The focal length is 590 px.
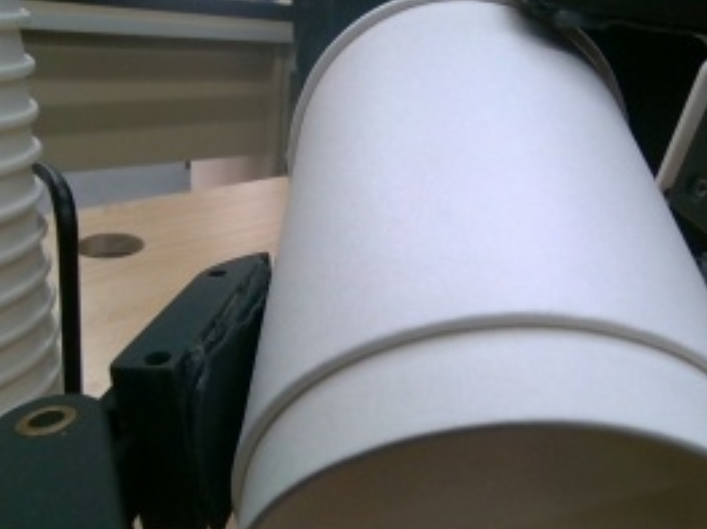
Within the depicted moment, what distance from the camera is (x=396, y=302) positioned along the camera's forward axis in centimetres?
6.5

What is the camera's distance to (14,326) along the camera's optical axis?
205mm

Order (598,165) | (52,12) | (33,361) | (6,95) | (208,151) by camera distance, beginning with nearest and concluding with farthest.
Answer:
(598,165) → (6,95) → (33,361) → (52,12) → (208,151)

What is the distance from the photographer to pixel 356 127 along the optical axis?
9.7cm

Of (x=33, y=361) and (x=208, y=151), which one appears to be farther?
(x=208, y=151)

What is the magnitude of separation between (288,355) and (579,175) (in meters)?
0.046

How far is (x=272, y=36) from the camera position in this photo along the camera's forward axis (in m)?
1.836

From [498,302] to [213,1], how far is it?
5.563 ft

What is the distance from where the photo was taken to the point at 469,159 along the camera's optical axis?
79 millimetres

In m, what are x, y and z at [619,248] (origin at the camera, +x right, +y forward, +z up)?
(0.032, 0.068, 0.002)

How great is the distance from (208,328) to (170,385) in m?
0.011

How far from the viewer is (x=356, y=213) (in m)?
0.080

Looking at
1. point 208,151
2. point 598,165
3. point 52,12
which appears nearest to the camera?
point 598,165

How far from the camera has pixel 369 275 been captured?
0.230 feet

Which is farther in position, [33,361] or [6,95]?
[33,361]

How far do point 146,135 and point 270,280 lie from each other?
69.84 inches

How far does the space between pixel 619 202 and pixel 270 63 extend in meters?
1.958

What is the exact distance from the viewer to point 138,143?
1738 mm

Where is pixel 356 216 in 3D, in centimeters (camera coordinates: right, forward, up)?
(0.1, 8.0, 0.7)

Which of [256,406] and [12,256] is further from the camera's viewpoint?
[12,256]

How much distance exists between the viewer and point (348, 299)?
0.228 ft

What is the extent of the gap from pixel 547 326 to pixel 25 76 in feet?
0.621

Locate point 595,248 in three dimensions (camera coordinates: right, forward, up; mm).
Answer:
(29, 67, 2)
